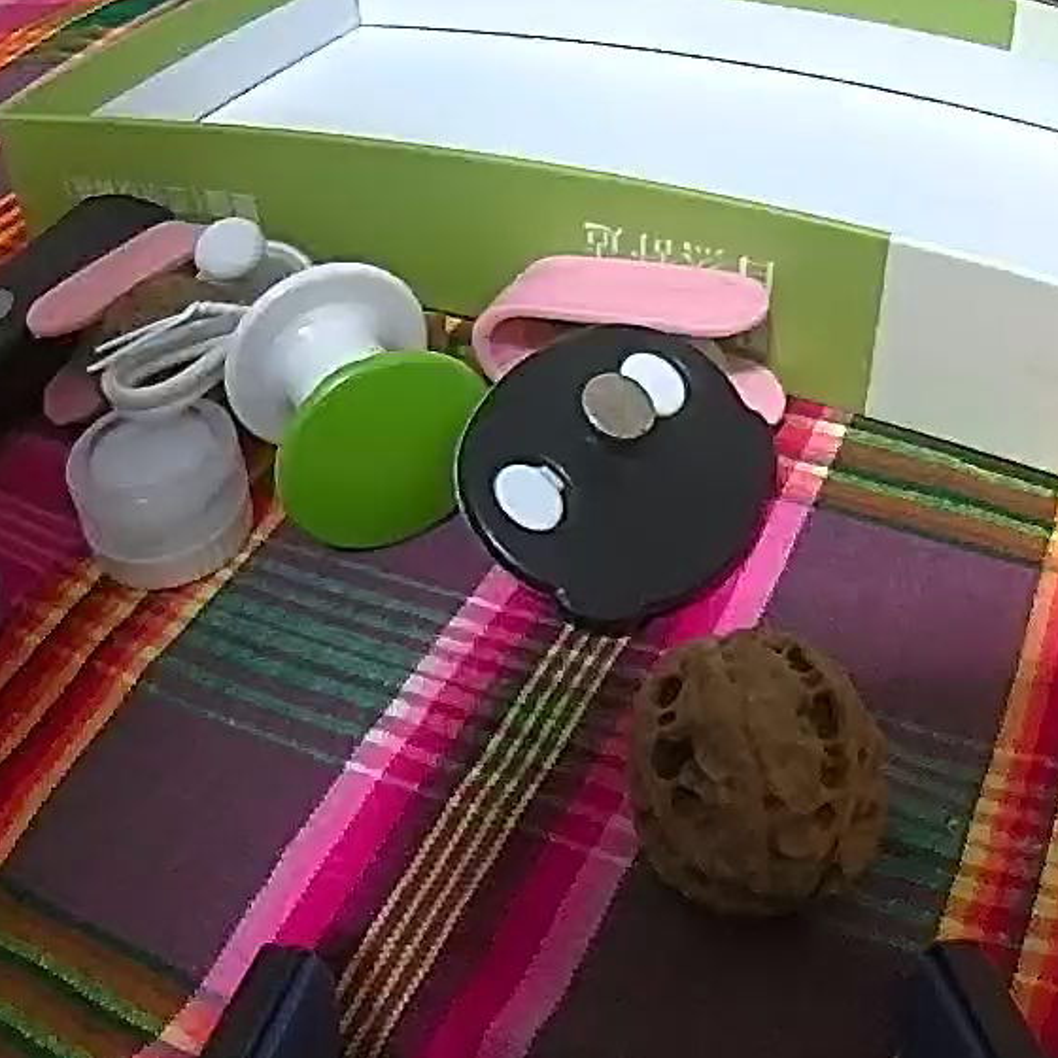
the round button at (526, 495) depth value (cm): 15.6
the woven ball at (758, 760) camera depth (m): 0.118
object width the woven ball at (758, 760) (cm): 2.7
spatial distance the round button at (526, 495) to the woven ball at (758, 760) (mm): 57
